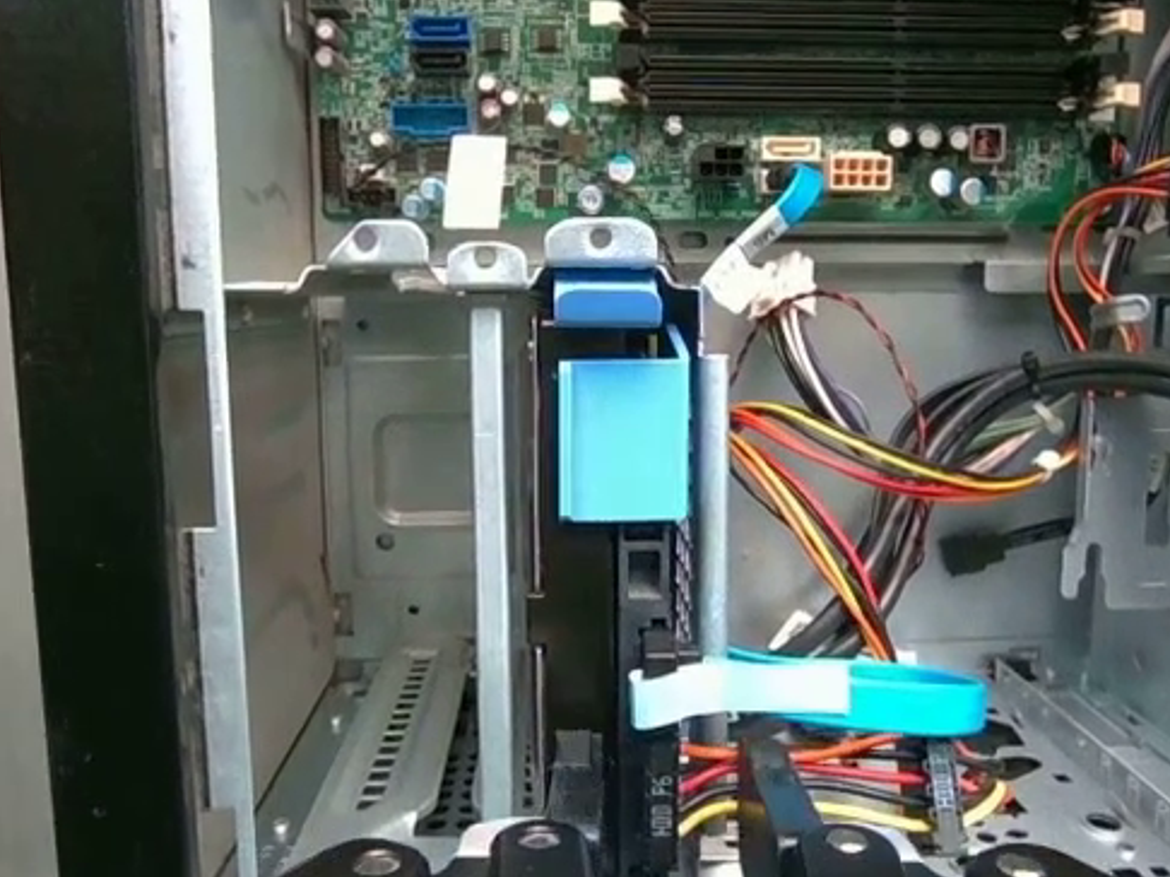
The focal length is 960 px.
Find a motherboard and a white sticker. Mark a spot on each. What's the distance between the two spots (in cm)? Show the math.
Motherboard: at (684, 13), depth ≈ 27.5 cm
White sticker: at (475, 169), depth ≈ 22.8 cm
Gap in the image plane ≈ 7.9 cm
Depth gap = 27.5 − 22.8 = 4.7 cm
Distance = √(gap in the image plane² + depth gap²) = √(7.9² + 4.7²) = 9.2 cm
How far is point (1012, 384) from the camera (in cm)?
26.2
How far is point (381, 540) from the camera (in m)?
0.31
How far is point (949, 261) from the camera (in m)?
0.31
